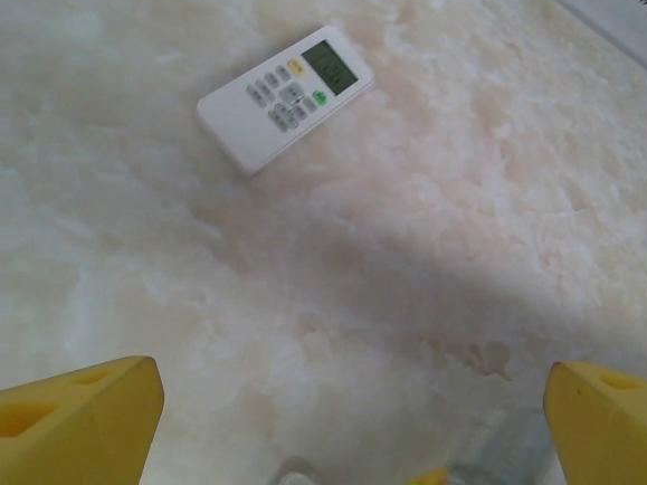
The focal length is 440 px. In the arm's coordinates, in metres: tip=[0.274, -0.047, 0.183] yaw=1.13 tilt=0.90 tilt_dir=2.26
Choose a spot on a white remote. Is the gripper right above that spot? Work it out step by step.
White remote: pixel (257, 115)
Going straight down, the gripper lands at: (201, 375)
Gap right in the picture: about 0.013 m
Gap up in the picture: about 0.155 m
Picture right, in the arm's axes = (cos(yaw), sin(yaw)) = (cos(1.13), sin(1.13)) = (0.427, 0.904)
Picture up, in the arm's axes = (-sin(yaw), cos(yaw)) = (-0.904, 0.427)
Move = gap right * picture right + gap up * picture up = 0.013 * (0.427, 0.904) + 0.155 * (-0.904, 0.427) = (-0.135, 0.078) m
Target = tip + move = (0.274, -0.047) + (-0.135, 0.078) = (0.139, 0.031) m
Distance to move = sqrt((-0.135)^2 + 0.078^2) = 0.156 m
Lined up (within 0.02 m)? 0.156 >= 0.02, so no
